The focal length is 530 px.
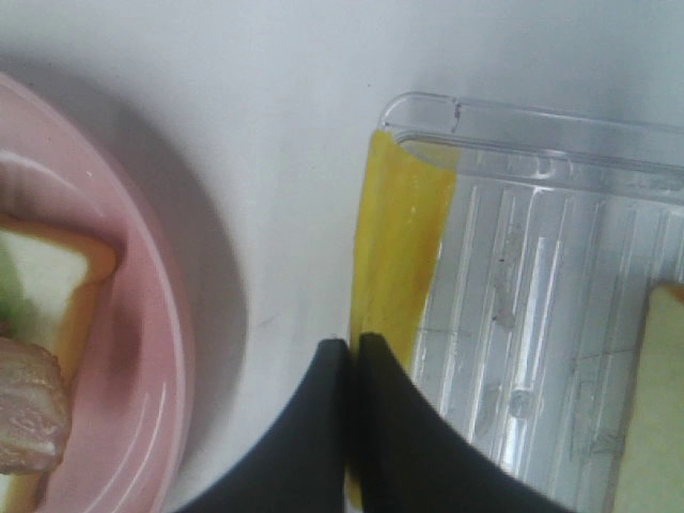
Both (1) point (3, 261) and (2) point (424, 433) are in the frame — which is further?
(1) point (3, 261)

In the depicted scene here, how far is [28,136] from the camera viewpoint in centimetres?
18.4

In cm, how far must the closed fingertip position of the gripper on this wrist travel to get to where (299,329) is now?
7.9

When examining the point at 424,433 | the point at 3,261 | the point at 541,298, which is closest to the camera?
the point at 424,433

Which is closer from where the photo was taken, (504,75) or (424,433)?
(424,433)

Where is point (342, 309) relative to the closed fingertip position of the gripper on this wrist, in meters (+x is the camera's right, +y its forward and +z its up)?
(0.000, 0.076, 0.005)

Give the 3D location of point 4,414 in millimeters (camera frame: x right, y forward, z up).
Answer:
(-100, 160, -53)

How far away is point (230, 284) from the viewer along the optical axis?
197 millimetres

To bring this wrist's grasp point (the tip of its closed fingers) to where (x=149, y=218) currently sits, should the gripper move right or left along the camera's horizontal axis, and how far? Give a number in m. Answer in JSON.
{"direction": "left", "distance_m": 0.062}

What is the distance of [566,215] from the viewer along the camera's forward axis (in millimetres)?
191

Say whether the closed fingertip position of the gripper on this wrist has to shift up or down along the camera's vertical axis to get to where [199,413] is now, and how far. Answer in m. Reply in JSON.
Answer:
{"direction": "down", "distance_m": 0.035}

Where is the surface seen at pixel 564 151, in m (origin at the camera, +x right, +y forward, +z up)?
(0.077, 0.187, 0.030)

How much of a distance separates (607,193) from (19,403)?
0.202 meters

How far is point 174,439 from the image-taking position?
0.559 feet

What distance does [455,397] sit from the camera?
0.648 feet

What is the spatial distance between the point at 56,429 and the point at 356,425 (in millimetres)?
106

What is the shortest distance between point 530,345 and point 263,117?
0.127 meters

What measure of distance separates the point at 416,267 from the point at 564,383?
0.233 ft

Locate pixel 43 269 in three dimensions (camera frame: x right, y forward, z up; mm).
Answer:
(-96, 173, -11)

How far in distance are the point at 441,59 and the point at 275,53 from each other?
59mm

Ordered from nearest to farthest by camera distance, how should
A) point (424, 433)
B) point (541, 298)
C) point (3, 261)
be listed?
point (424, 433) < point (3, 261) < point (541, 298)

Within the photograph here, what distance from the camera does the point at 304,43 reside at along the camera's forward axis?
0.189 meters

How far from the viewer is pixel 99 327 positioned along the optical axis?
0.631 ft

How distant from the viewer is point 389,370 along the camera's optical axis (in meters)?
0.099

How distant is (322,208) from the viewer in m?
0.194

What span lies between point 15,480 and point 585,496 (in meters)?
0.200
